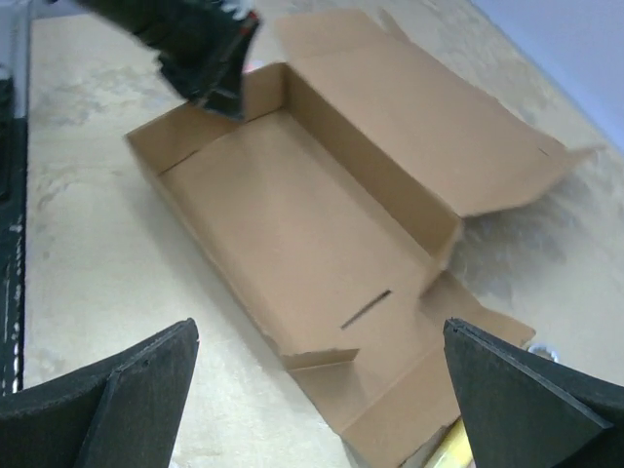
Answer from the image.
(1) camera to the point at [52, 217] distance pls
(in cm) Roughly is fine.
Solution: 44 cm
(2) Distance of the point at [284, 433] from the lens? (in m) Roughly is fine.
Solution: 0.34 m
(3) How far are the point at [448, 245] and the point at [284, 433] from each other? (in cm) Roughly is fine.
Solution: 22 cm
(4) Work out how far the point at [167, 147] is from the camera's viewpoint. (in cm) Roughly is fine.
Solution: 45 cm
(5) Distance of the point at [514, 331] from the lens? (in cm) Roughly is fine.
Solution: 36 cm
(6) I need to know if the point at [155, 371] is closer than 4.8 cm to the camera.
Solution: no
